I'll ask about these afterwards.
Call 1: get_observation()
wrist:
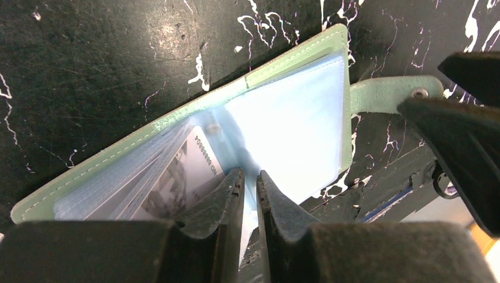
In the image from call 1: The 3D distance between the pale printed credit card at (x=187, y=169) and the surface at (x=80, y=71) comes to 5.2cm.
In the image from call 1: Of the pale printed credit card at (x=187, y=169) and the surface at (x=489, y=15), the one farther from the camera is the surface at (x=489, y=15).
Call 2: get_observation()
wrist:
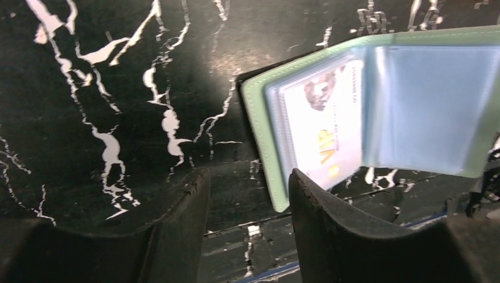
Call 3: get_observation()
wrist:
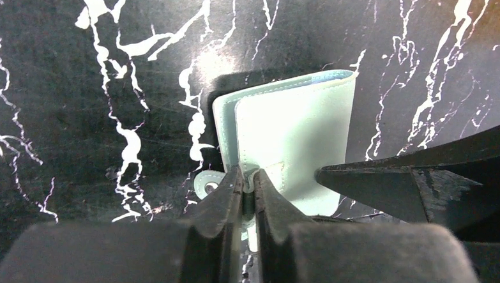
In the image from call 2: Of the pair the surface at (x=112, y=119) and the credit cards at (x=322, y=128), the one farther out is the credit cards at (x=322, y=128).
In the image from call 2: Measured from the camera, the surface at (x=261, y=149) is 17.7cm away.
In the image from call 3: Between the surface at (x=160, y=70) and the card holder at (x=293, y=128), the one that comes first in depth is the surface at (x=160, y=70).
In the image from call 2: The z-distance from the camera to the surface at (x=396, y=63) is 16.4cm.
